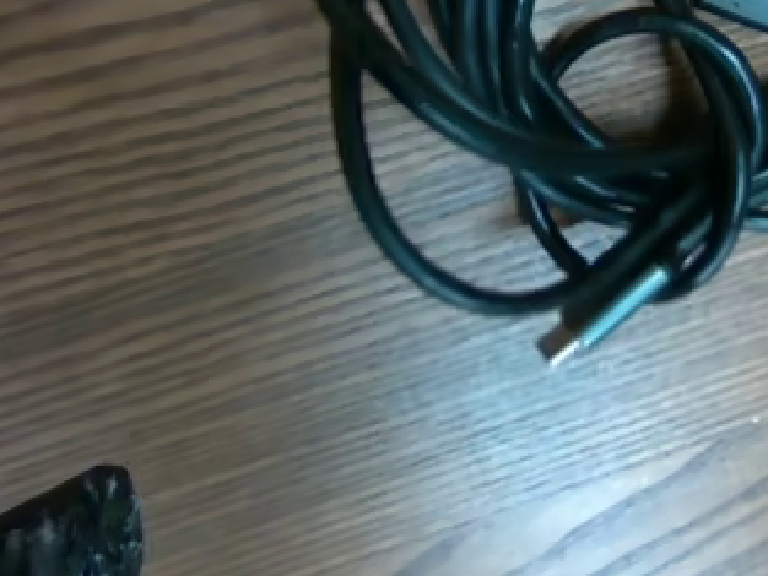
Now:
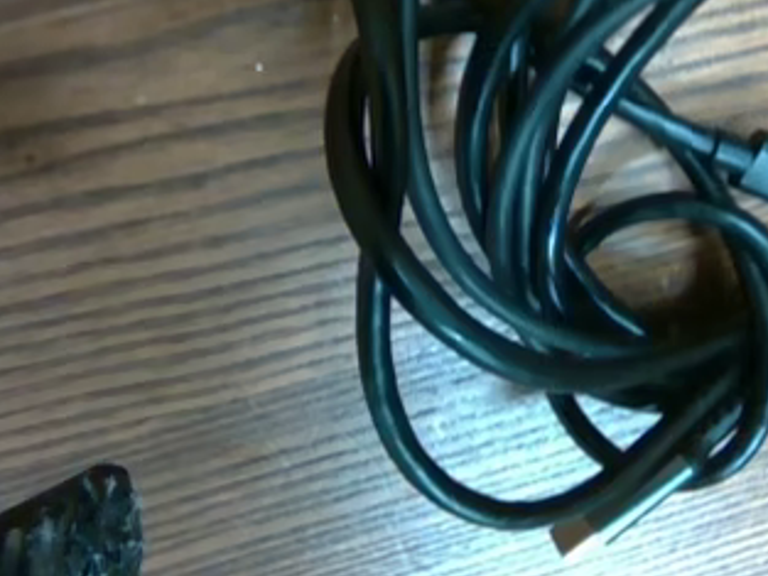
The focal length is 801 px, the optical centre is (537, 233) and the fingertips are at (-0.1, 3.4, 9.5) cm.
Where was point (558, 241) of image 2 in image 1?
[523, 48]
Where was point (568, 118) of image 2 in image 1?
out of view
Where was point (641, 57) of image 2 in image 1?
out of view
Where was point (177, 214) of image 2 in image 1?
[171, 50]
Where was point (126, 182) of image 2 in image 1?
[120, 20]
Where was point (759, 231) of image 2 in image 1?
[720, 42]
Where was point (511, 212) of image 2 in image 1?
[476, 15]
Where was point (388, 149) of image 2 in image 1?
out of view
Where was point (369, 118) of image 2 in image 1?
out of view
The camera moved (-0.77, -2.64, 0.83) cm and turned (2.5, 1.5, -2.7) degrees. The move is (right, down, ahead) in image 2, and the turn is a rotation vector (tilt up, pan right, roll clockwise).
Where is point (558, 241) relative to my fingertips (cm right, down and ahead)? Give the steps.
Same point in image 1: (523, 48)
Lens distortion: small
With the camera's turn undone = (523, 48) rotated by (-2.5, -1.5, 2.7) degrees = (510, 83)
Shift in y = 83 − 241 = -158 px
Pixels from centre = 83 − 233 = -150 px
Depth = (focal length × move down − pixels from centre × move ahead) / shift = (801 × (-2.64) − (-150) × 0.83) / (-158) = (-2114.64 − (-124.5)) / (-158) = -1990.14 / (-158) = 12.6 cm
Right of the camera = (x − centre x) × depth / focal length = (558 − 537) × 12.6 / 801 = 0.3 cm
Down from the camera = (y − centre y) × depth / focal length = (241 − 233) × 12.6 / 801 = 0.1 cm
From the fingertips = (right, down, depth) − fingertips = (0.3, 0.1, 12.6) − (-0.1, 3.4, 9.5) = (0.4, -3.3, 3.1) cm
Between the fingers? no
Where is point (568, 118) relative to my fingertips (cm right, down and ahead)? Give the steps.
Same point in image 1: out of view, so can't triangulate
Estimated depth ≈ 13.0 cm
Right of the camera = (x − centre x) × depth / focal length = (568 − 537) × 13.0 / 801 = 0.5 cm
Down from the camera = (y − centre y) × depth / focal length = (118 − 233) × 13.0 / 801 = -1.9 cm
From the fingertips = (right, down, depth) − fingertips = (0.5, -1.9, 13.0) − (-0.1, 3.4, 9.5) = (0.6, -5.3, 3.5) cm
Between the fingers? no
